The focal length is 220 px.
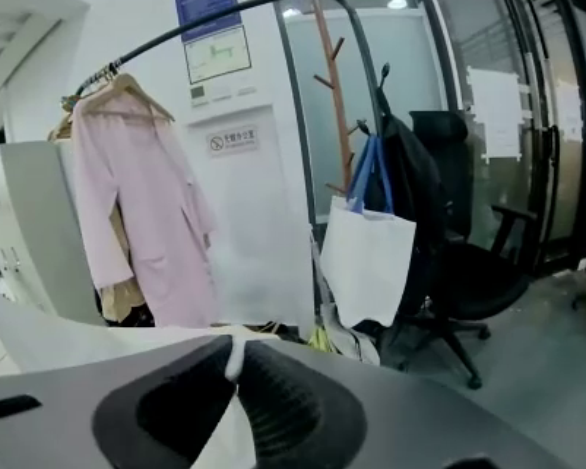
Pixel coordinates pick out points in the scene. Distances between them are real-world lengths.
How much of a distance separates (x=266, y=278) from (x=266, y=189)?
489 mm

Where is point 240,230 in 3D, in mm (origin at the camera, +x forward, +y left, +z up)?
(1106, 266, 22)

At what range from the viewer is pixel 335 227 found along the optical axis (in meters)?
0.647

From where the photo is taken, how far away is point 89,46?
67.7 centimetres

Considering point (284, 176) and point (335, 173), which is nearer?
point (284, 176)

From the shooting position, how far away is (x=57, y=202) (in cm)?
91.8

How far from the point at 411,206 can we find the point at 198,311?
81.7 centimetres

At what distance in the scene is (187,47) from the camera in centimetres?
74.7

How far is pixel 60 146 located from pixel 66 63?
57.4 cm

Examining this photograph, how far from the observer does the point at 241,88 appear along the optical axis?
2.729 feet

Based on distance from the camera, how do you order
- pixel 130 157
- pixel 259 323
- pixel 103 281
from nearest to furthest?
pixel 103 281, pixel 130 157, pixel 259 323

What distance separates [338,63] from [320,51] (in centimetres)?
12.1

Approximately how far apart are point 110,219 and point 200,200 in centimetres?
44.1

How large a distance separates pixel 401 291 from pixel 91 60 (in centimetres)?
179.3

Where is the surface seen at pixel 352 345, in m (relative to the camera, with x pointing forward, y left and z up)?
(0.689, -0.203, -0.354)

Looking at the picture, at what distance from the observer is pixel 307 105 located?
46.85 inches

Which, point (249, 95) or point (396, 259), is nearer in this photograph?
point (396, 259)

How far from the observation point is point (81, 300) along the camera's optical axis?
107.6 centimetres

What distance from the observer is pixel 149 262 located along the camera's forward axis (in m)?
0.563

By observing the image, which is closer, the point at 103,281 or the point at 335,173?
the point at 103,281

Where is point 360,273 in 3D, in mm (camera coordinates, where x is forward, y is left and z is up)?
(534, -161, -93)

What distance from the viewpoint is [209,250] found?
1.155 meters

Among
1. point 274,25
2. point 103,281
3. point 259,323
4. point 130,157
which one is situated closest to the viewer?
point 103,281
